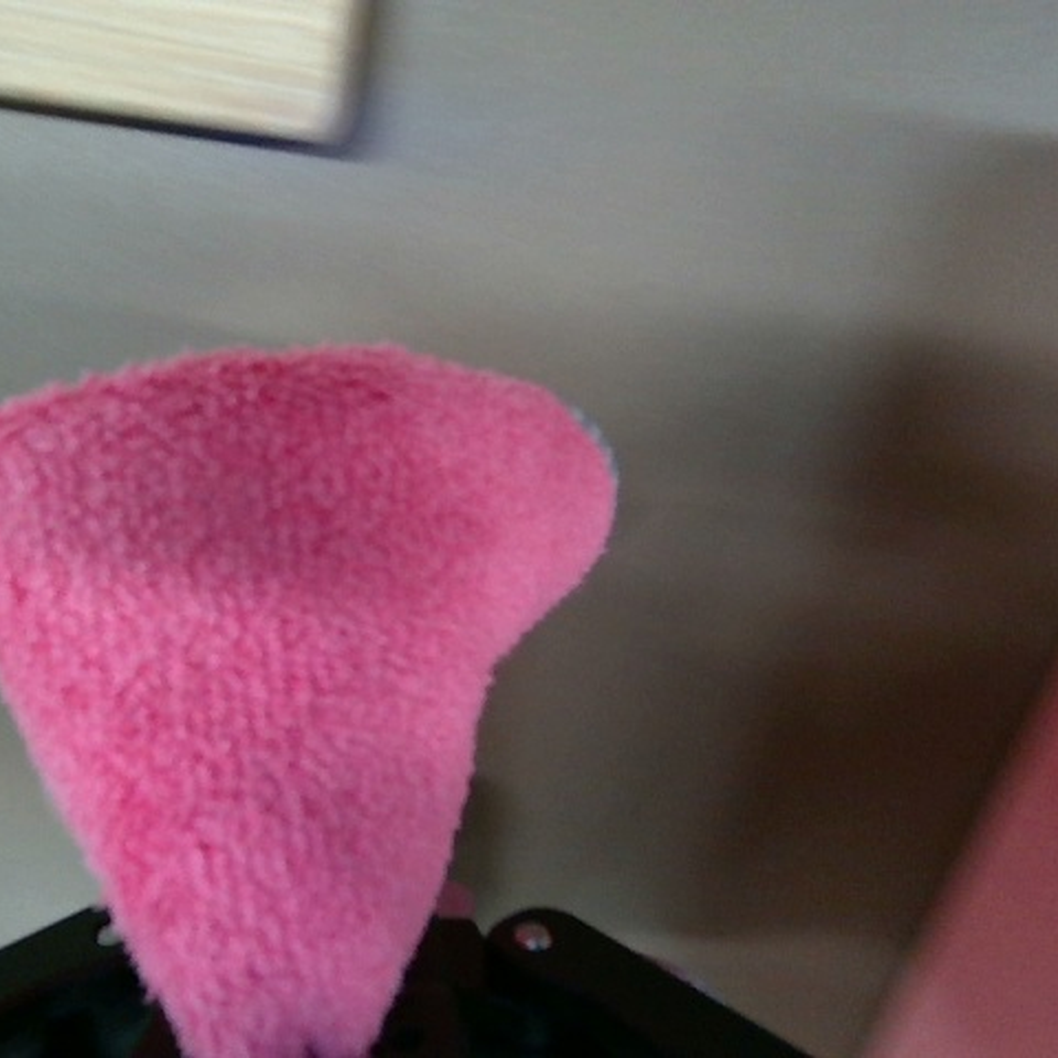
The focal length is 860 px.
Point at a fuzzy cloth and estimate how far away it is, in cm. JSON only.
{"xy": [261, 660], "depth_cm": 9.1}
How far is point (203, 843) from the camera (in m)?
0.086
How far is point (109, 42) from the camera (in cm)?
15.3
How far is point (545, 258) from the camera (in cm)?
16.6
